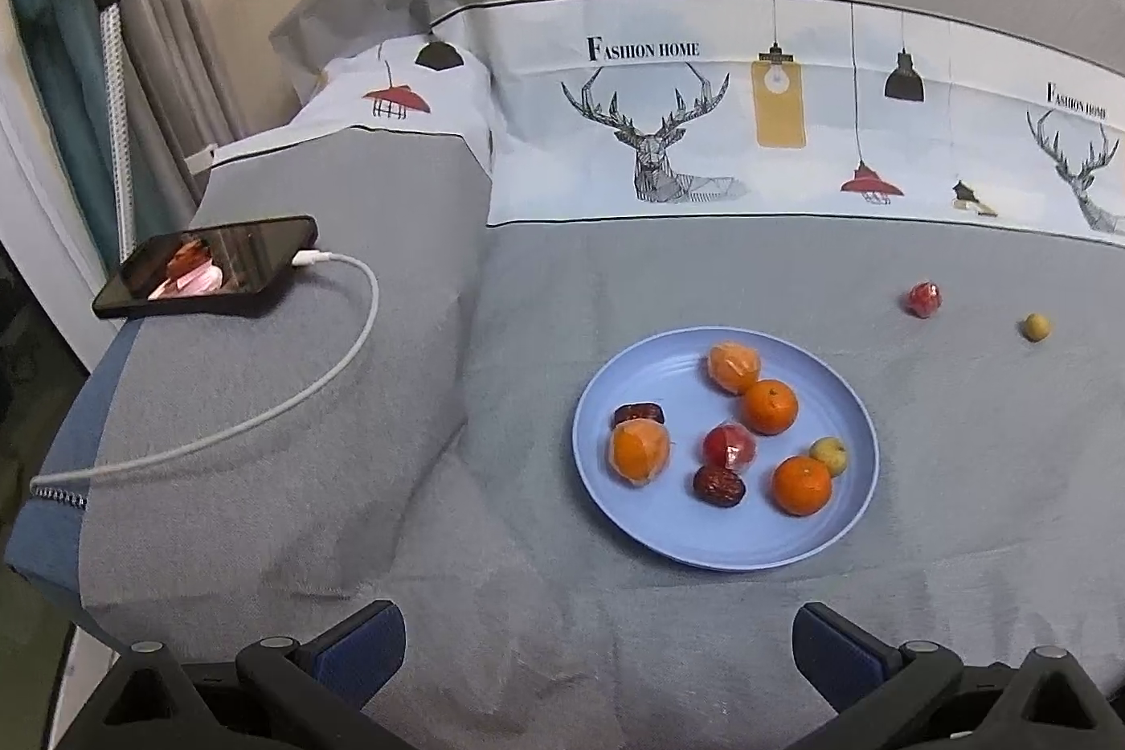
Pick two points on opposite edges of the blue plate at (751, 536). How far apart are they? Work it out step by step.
Real span ≈ 19.5 cm
Edge pixels: (573, 449), (877, 449)
Span in the image = 877 - 573 = 304 px
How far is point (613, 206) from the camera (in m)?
0.575
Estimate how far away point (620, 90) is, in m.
0.575
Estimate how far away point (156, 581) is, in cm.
18.7
